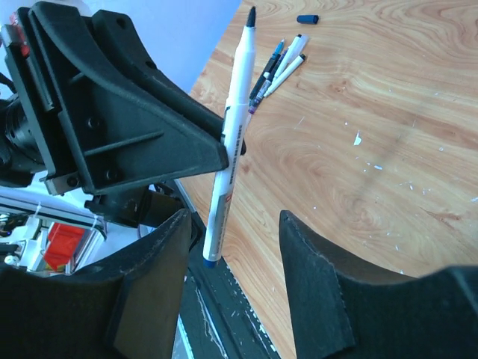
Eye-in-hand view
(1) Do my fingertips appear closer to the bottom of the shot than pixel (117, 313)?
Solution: no
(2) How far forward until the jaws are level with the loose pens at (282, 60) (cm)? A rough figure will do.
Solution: 35 cm
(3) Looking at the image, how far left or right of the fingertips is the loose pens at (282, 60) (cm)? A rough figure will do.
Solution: 8 cm to the right
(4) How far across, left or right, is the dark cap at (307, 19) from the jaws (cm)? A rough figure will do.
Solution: 11 cm to the right
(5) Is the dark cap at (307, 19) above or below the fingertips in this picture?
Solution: above
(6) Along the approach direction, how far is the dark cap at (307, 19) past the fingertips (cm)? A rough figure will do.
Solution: 38 cm
